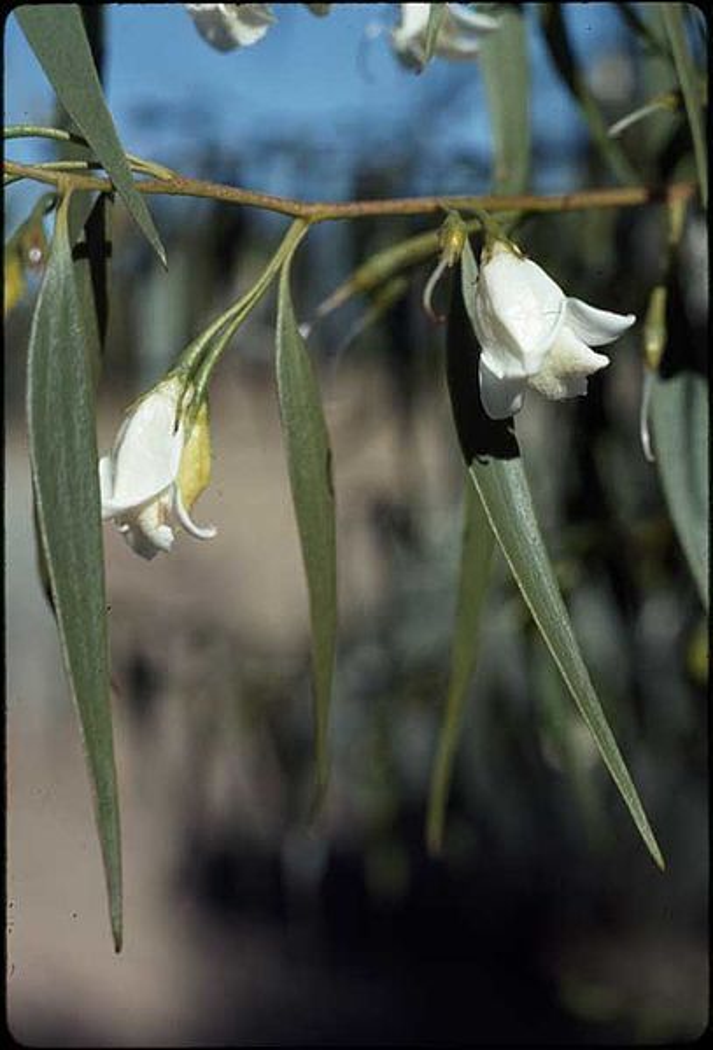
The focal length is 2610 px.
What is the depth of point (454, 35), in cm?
49.4
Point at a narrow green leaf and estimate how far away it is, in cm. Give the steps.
Location: (76, 531)
Edges: (65, 200), (118, 951)
Size in the image = sqrt((118 - 65)^2 + (951 - 200)^2) = 753 px
Physical size: about 9.9 cm
Distance = focal length * physical size / size in the image = 2610 * 9.9 / 753 = 34.3 cm
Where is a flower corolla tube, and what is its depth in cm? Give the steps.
Location: (156, 471)
Edges: (142, 557), (174, 377)
Size in the image = sqrt((174 - 142)^2 + (557 - 377)^2) = 183 px
Physical size: about 2.6 cm
Distance = focal length * physical size / size in the image = 2610 * 2.6 / 183 = 37.1 cm
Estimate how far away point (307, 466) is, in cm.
38.8
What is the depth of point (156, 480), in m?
0.375
